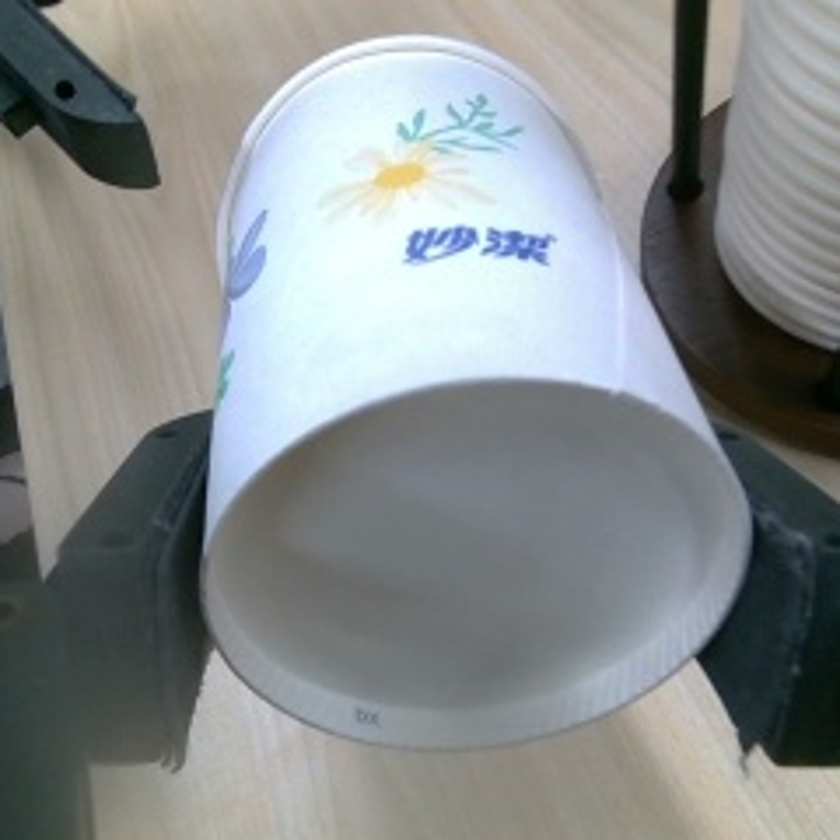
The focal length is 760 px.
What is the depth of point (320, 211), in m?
0.076
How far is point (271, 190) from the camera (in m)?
0.088
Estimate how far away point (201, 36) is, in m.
0.301
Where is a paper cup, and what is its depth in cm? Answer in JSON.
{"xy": [453, 404], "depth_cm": 5.4}
